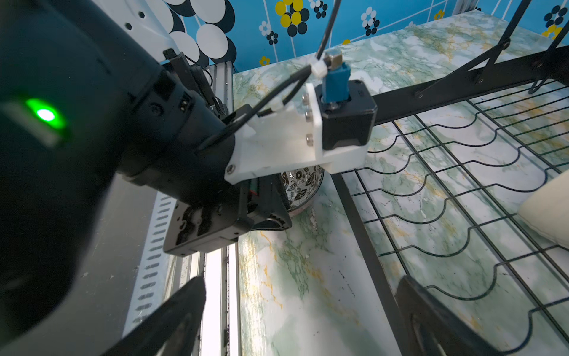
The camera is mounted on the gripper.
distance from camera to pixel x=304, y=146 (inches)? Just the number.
4.8
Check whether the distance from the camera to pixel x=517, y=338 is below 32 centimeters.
yes
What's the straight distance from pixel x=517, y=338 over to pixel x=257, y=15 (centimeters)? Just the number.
65.0
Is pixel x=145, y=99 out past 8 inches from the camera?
no
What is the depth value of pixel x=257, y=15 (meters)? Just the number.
0.482
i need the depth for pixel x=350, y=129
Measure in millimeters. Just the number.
111
